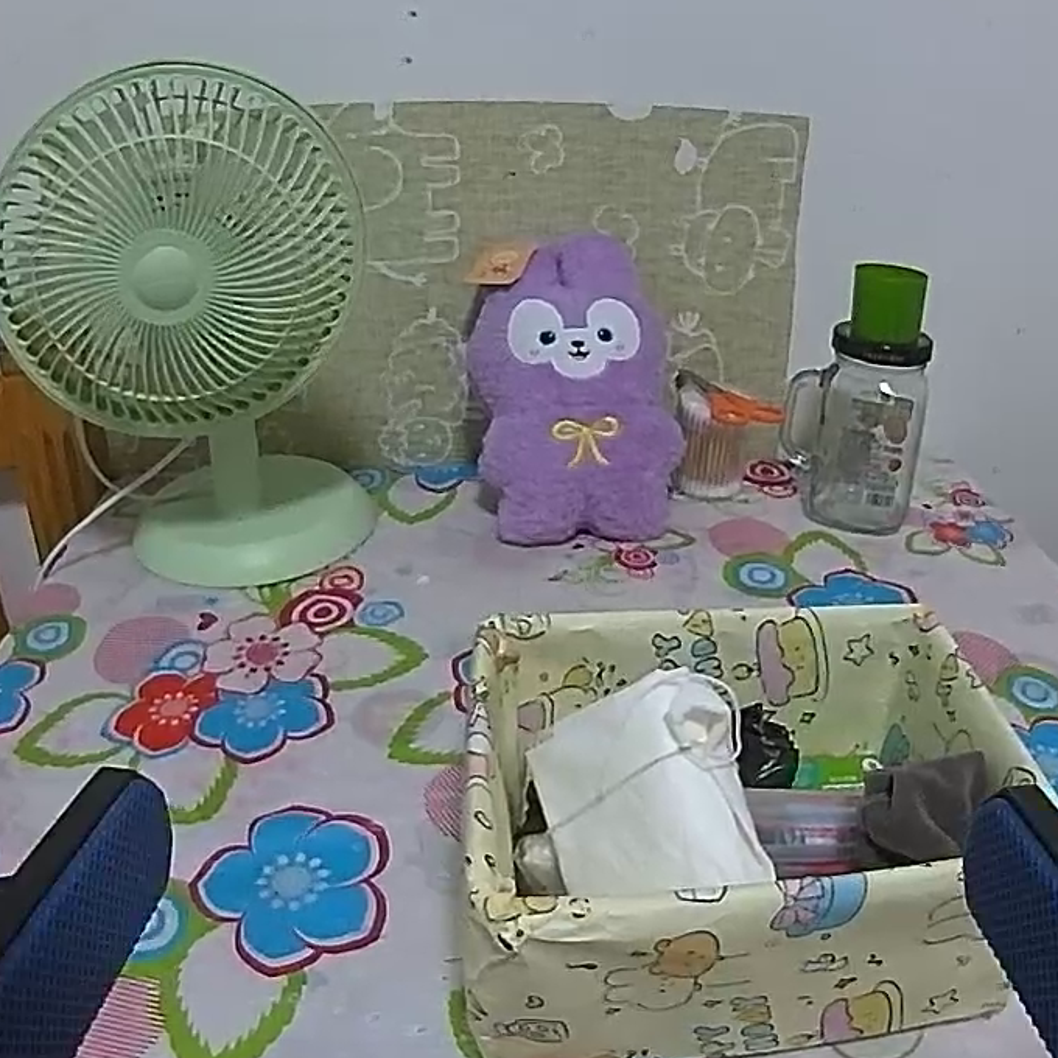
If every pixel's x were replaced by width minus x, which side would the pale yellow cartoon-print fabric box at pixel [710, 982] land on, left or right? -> left
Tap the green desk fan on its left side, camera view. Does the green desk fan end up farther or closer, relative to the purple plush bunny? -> closer
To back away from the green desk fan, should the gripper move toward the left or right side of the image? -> right
